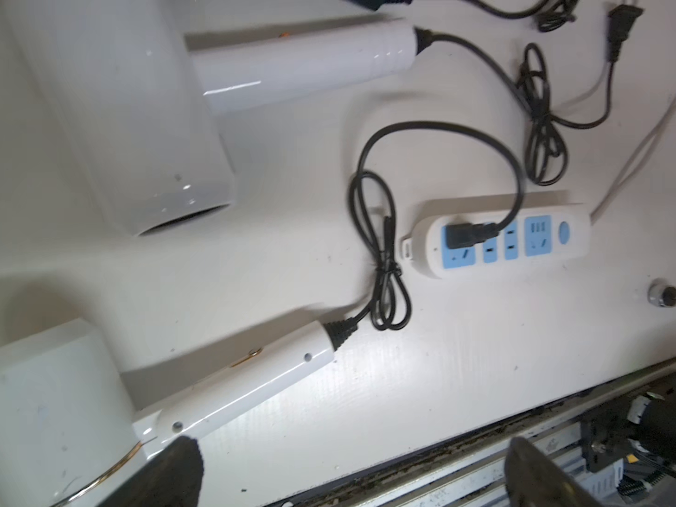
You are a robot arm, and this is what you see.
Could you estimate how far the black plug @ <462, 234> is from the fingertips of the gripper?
Approximately 0.201m
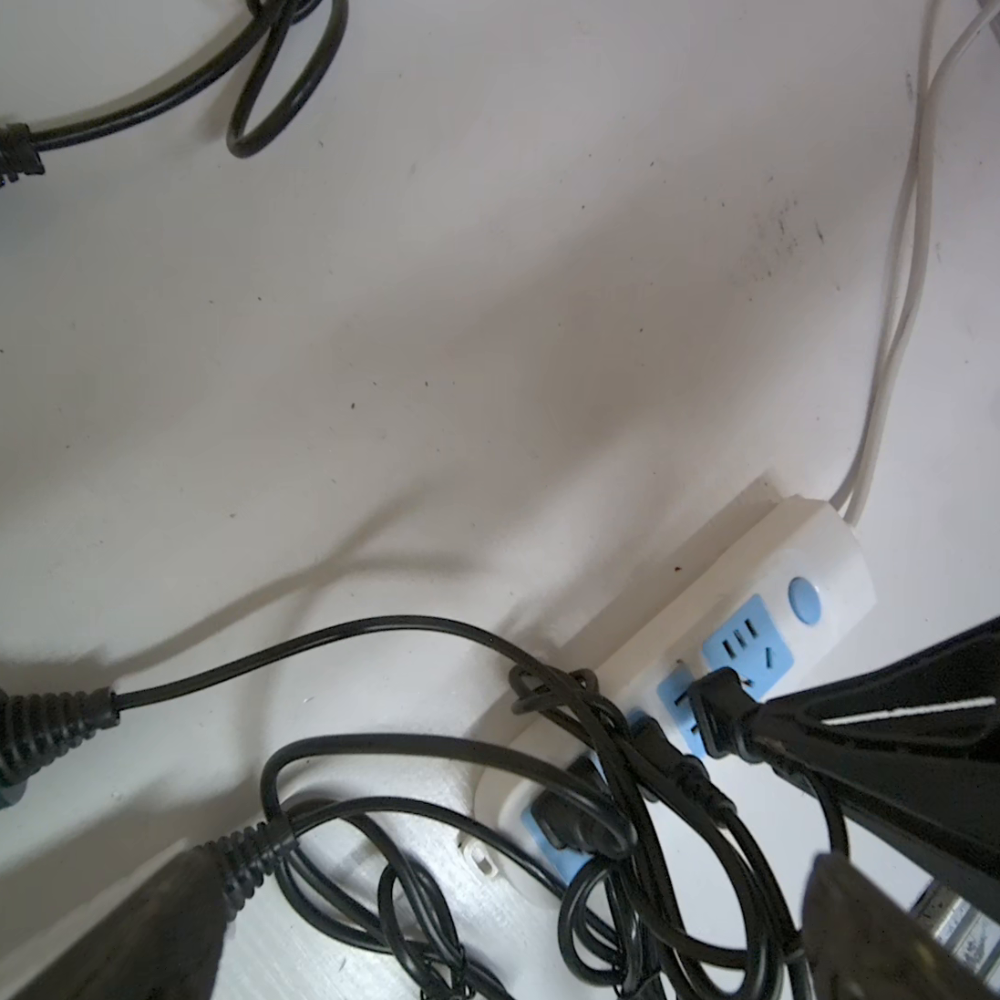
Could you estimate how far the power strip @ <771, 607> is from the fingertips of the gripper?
Approximately 0.183m
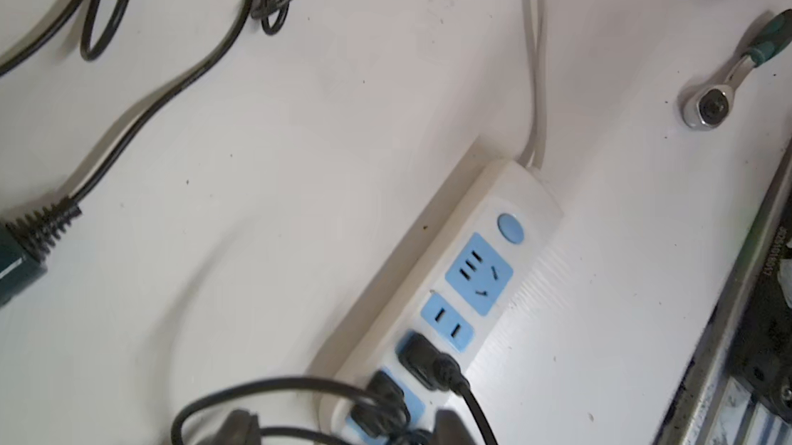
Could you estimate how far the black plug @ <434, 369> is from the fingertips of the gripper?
Approximately 0.156m
